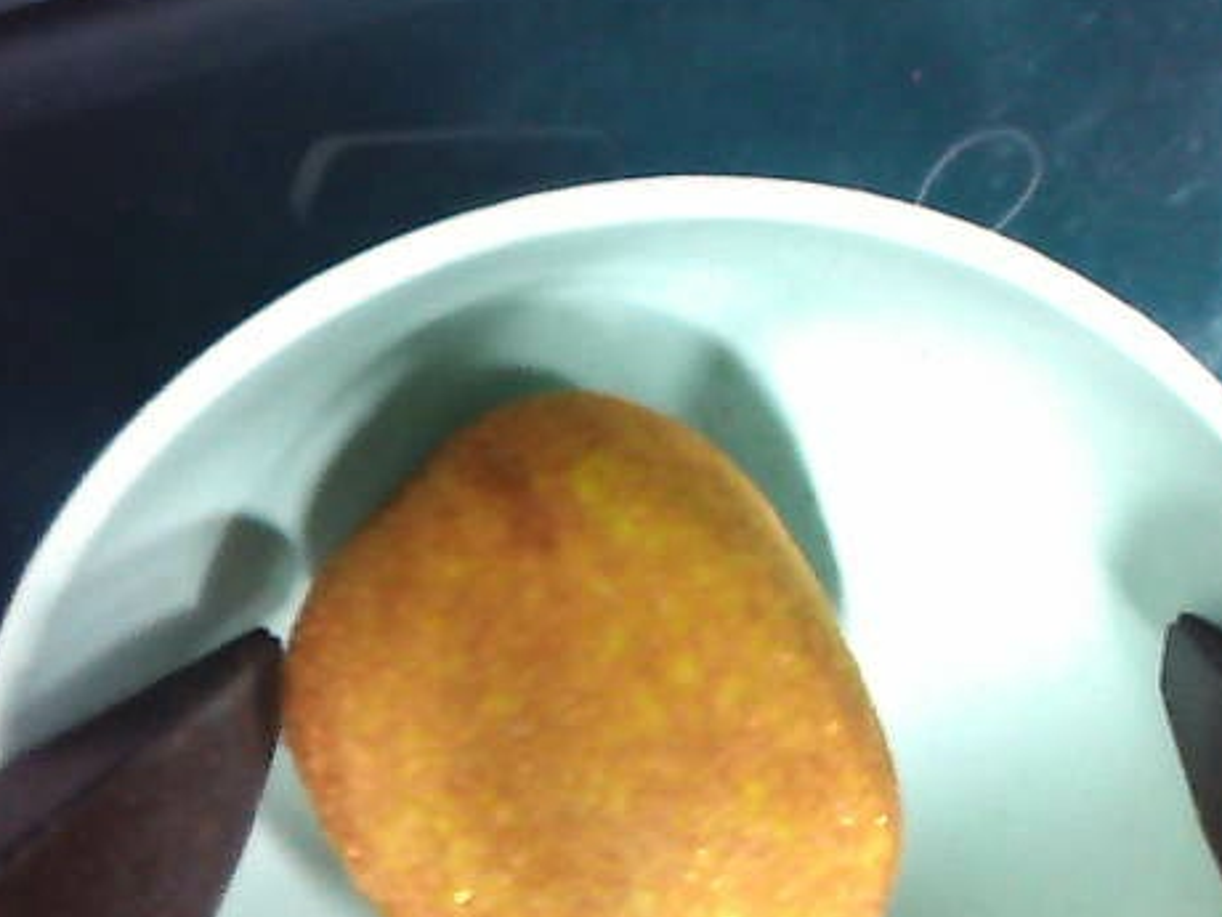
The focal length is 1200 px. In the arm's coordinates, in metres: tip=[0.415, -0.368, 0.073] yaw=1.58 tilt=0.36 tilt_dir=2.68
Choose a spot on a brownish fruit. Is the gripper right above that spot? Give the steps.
Brownish fruit: at (588, 742)
Going straight down, the gripper lands at: (739, 655)
Gap right in the picture ≈ -0.016 m
Gap up in the picture ≈ -0.004 m
Picture right, in the arm's axes = (cos(yaw), sin(yaw)) = (cos(1.58), sin(1.58)) = (-0.009, 1.000)
Picture up, in the arm's axes = (-sin(yaw), cos(yaw)) = (-1.000, -0.009)
Move = gap right × picture right + gap up × picture up = -0.016 × (-0.009, 1.000) + (-0.004) × (-1.000, -0.009) = (0.004, -0.016) m
Target = tip + move = (0.415, -0.368) + (0.004, -0.016) = (0.419, -0.384) m
Distance to move = √(0.004² + (-0.016)²) = 0.016 m
Lined up (within 0.02 m)? 0.016 < 0.02, so yes
